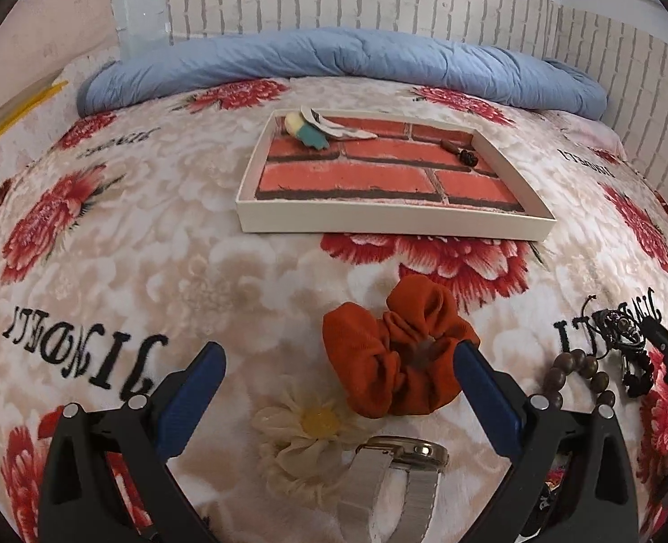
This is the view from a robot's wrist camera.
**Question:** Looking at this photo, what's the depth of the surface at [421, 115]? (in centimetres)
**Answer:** It's roughly 45.8 centimetres from the lens.

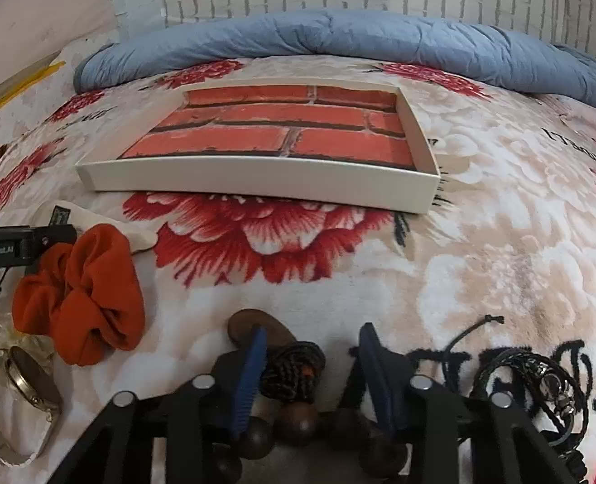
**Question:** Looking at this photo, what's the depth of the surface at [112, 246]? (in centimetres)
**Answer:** It's roughly 12.8 centimetres from the lens.

